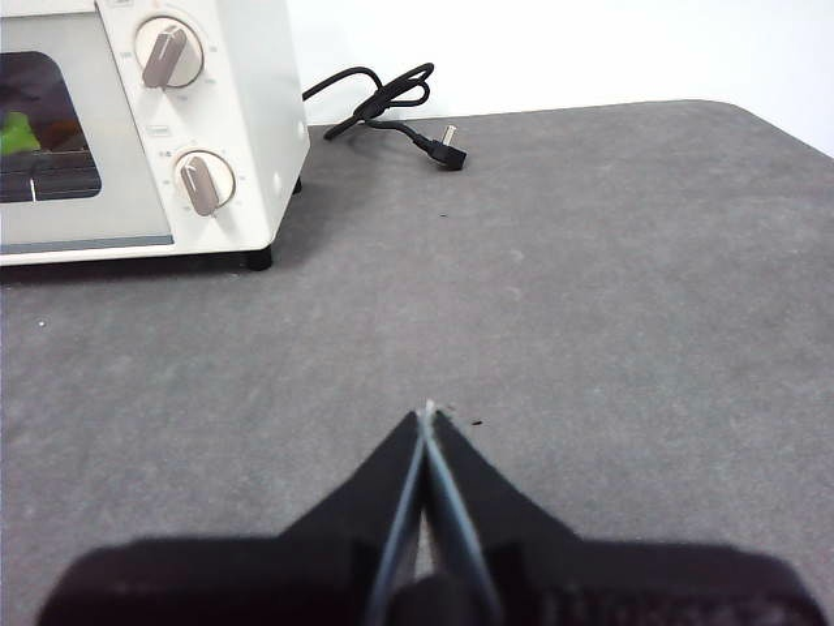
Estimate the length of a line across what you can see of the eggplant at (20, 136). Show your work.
Physical size ≈ 2.4 cm
Endpoints: (20, 112), (20, 151)
Size in the image = 151 - 112 = 39 px
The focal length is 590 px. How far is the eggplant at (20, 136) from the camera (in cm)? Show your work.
Distance = focal length * physical size / size in the image = 590 * 2.4 / 39 = 36.3 cm
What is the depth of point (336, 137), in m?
0.678
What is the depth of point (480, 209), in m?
0.500
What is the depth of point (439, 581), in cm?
9.2
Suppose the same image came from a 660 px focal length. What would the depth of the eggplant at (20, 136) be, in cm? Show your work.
Distance = focal length * physical size / size in the image = 660 * 2.4 / 39 = 40.6 cm
